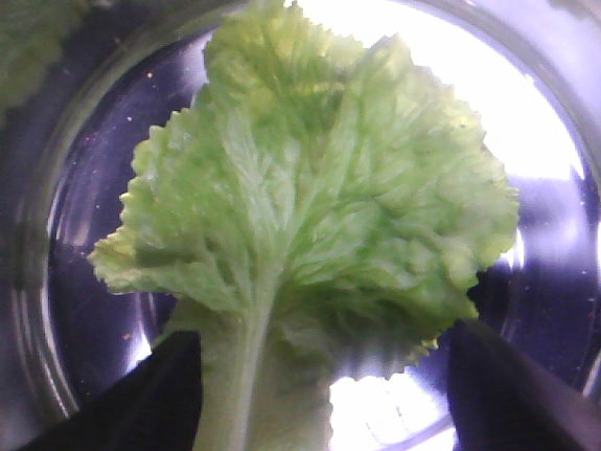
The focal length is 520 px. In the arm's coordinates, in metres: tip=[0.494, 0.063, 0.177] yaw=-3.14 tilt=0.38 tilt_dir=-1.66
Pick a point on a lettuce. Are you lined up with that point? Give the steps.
Lettuce: at (319, 209)
Where the gripper would land: (316, 329)
Offset right in the picture: about 0.000 m
Offset up in the picture: about 0.035 m
Picture right, in the arm's axes = (cos(yaw), sin(yaw)) = (cos(-3.14), sin(-3.14)) = (-1.000, -0.002)
Picture up, in the arm's axes = (-sin(yaw), cos(yaw)) = (0.002, -1.000)
Move = offset right * picture right + offset up * picture up = 0.000 * (-1.000, -0.002) + 0.035 * (0.002, -1.000) = (0.000, -0.035) m
Target = tip + move = (0.494, 0.063) + (0.000, -0.035) = (0.494, 0.028) m
Distance to move = sqrt(0.000^2 + (-0.035)^2) = 0.035 m
Lined up (within 0.02 m)? 0.035 >= 0.02, so no
